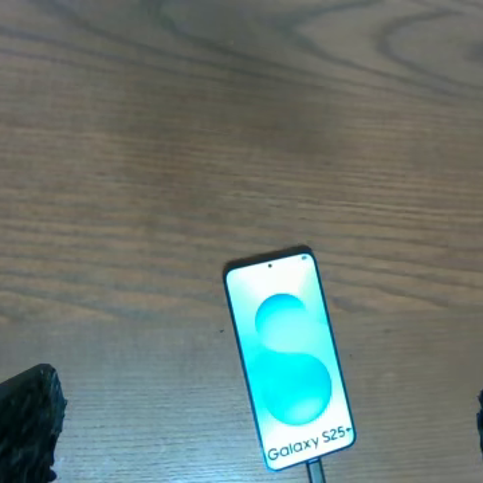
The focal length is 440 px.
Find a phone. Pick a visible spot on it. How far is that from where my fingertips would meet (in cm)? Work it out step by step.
Where the fingertips would meet: pixel (275, 396), depth ≈ 9.5 cm
Phone: pixel (274, 290), depth ≈ 33.9 cm
Ahead = object depth - fingertip depth = 33.9 - 9.5 = 24.4 cm
Right of the fingertips ≈ -0.3 cm
Down from the fingertips ≈ 0.4 cm
Straight-line distance = sqrt(ahead^2 + right^2 + down^2) = sqrt(24.4^2 + (-0.3)^2 + 0.4^2) = 24.4 cm
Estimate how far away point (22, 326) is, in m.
0.303
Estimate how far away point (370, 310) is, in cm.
36.5
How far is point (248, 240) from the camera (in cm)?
34.8
